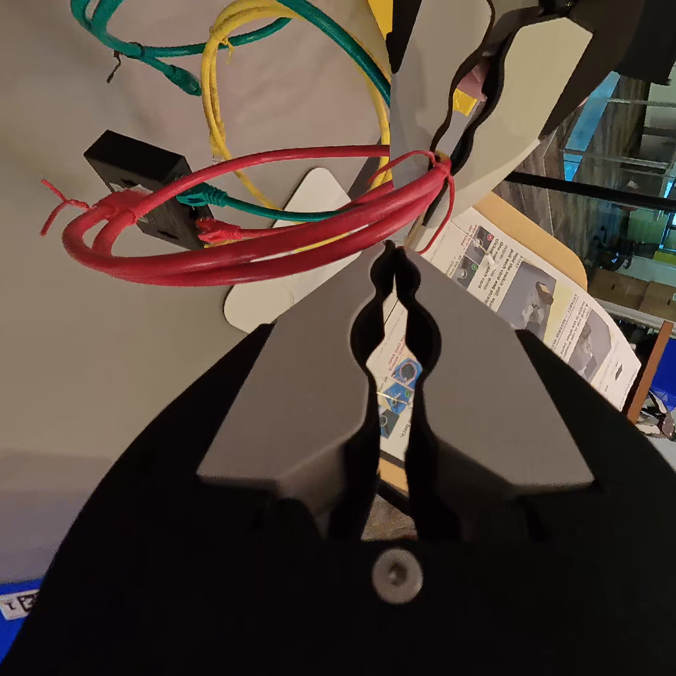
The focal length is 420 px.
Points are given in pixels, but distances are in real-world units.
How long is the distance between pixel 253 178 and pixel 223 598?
1.505 feet

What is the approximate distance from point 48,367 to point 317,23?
362 mm

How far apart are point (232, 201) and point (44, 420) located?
27.8 centimetres

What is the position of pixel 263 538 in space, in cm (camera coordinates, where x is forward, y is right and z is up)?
(6.3, -0.9, -2.7)

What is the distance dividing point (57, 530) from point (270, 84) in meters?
0.49

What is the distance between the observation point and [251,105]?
417mm

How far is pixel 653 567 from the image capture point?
0.05 meters

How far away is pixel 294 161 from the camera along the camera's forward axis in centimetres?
48.4

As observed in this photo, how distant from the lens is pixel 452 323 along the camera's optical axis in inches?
3.69

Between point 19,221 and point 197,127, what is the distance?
6.31 inches

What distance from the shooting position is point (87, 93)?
12.85 inches

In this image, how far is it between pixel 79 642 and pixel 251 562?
0.02m

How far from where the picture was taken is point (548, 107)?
0.459ft

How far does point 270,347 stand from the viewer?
0.09 metres

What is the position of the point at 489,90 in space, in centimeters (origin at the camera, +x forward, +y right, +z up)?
(15.2, 6.2, 10.2)

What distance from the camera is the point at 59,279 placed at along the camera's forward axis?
372mm

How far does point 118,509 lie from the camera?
0.07 meters

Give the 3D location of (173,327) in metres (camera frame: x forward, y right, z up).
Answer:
(0.464, -0.166, 0.016)
